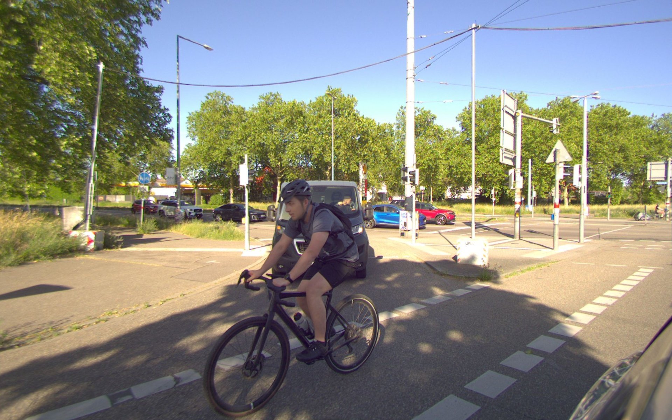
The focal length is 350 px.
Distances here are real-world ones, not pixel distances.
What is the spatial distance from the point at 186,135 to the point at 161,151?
69.2 feet

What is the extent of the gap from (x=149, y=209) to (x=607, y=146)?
6339cm

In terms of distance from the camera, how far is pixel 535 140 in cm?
5007

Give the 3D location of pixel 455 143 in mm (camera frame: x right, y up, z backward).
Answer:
(22921, 11090, -64000)

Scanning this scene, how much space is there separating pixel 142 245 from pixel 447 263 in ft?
35.1

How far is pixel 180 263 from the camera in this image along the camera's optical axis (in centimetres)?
918

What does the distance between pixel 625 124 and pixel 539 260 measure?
59013 mm

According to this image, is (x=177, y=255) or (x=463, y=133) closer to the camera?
(x=177, y=255)

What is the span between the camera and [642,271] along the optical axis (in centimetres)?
800

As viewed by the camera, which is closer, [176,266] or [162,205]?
[176,266]

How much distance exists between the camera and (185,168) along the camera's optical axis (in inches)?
2325

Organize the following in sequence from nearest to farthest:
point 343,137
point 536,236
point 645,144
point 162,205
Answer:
point 536,236 < point 162,205 < point 343,137 < point 645,144

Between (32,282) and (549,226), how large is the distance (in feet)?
79.8

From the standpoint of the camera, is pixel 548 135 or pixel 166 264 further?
pixel 548 135

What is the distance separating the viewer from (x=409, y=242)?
13789 millimetres

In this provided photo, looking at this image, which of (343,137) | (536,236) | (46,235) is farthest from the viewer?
(343,137)

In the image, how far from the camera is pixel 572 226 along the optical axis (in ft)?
70.2

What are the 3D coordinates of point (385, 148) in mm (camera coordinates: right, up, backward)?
(7857, 8035, -50406)

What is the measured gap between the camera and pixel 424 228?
20.9 meters

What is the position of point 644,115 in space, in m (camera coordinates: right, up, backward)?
(55.03, 15.36, -61.07)

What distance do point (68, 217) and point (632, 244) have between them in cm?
2130

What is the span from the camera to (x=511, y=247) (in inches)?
486

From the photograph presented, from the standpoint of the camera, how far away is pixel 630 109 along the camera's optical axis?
178 feet
